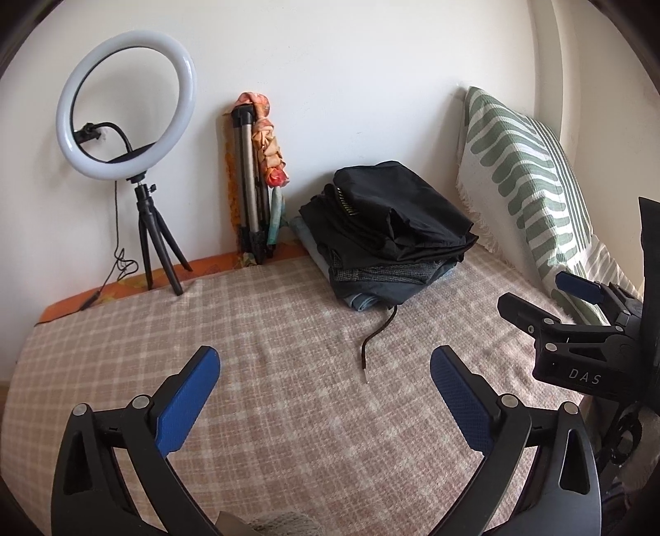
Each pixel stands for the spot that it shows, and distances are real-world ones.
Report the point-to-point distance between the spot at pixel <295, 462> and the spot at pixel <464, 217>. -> Just about 41.1 centimetres.
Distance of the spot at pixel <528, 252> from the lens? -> 45.4 centimetres, roughly.
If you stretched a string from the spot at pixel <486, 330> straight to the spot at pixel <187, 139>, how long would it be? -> 60.5 centimetres
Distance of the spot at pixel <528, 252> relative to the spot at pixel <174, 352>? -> Close to 72.5 centimetres.
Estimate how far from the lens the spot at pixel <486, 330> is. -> Its depth is about 33.0 centimetres.
